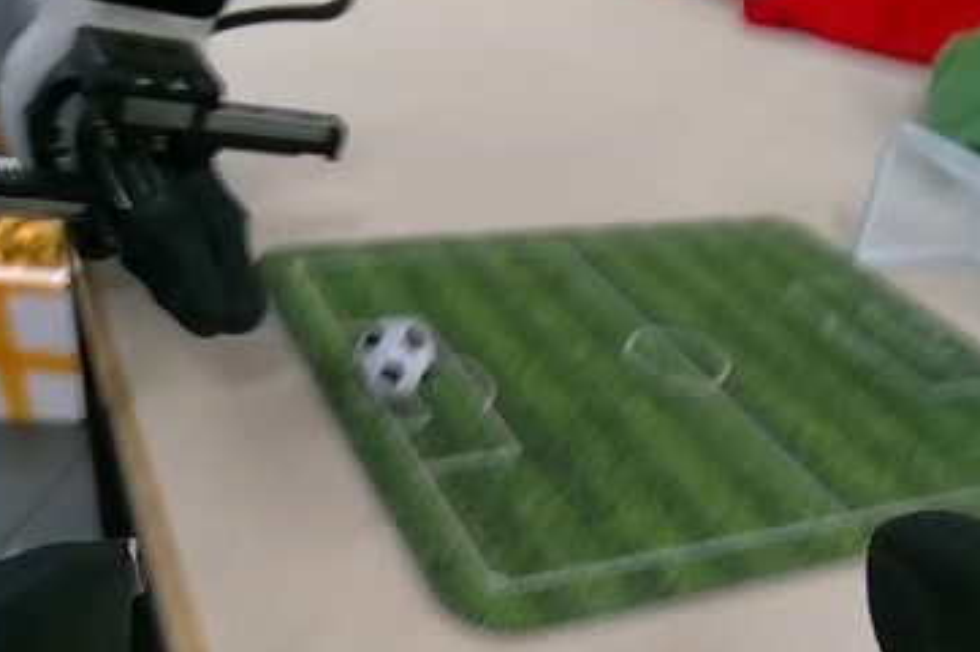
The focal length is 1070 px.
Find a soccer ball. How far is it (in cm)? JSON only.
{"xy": [394, 349], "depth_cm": 30.9}
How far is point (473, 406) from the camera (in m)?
0.315
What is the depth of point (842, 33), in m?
0.772
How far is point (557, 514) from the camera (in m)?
0.277
